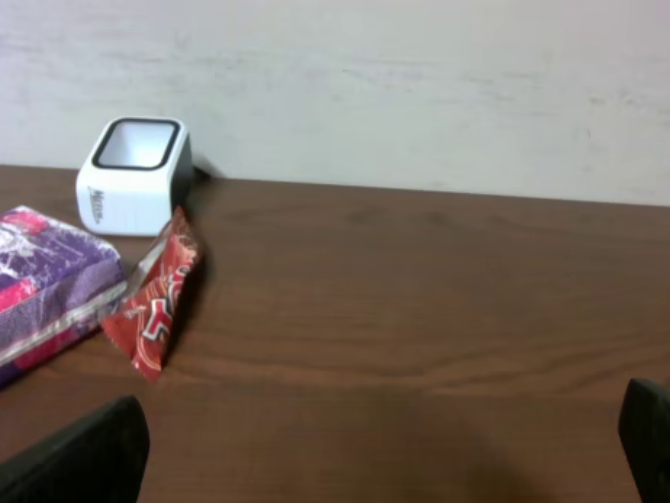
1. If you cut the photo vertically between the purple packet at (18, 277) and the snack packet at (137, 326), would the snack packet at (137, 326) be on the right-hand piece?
Yes
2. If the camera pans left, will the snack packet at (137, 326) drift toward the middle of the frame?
Yes
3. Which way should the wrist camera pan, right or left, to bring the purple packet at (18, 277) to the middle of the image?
Left
